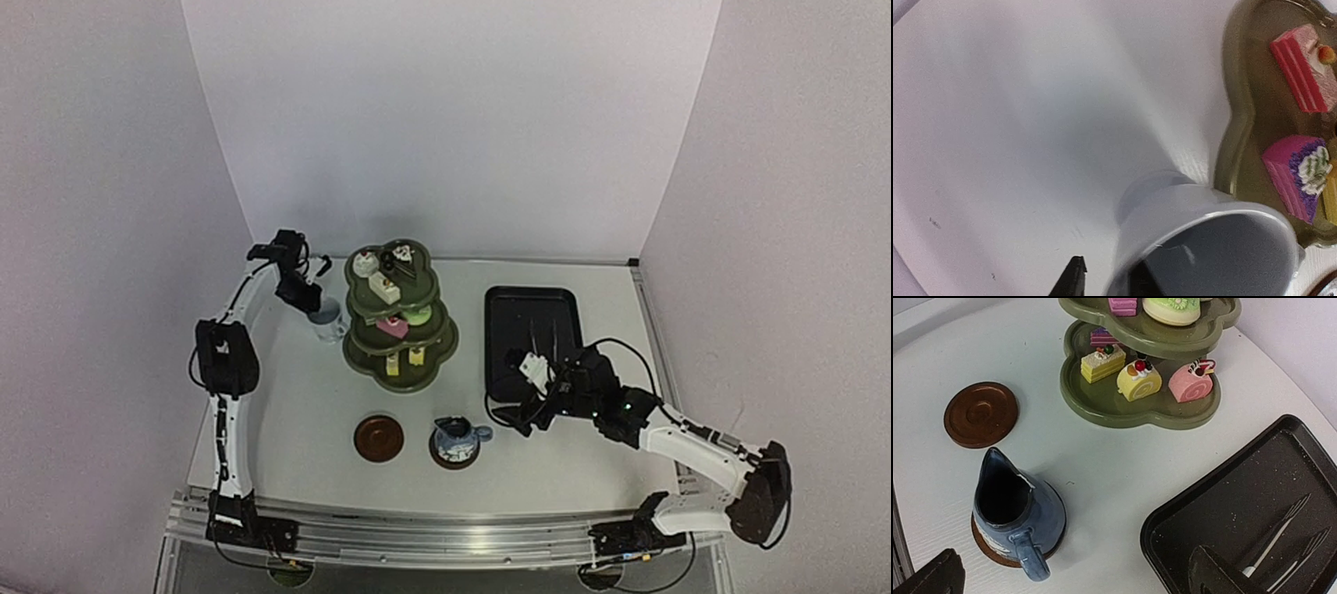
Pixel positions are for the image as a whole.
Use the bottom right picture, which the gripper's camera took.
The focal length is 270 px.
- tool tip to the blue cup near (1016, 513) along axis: 4.3 in
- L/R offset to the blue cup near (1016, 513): 2.0 in to the left
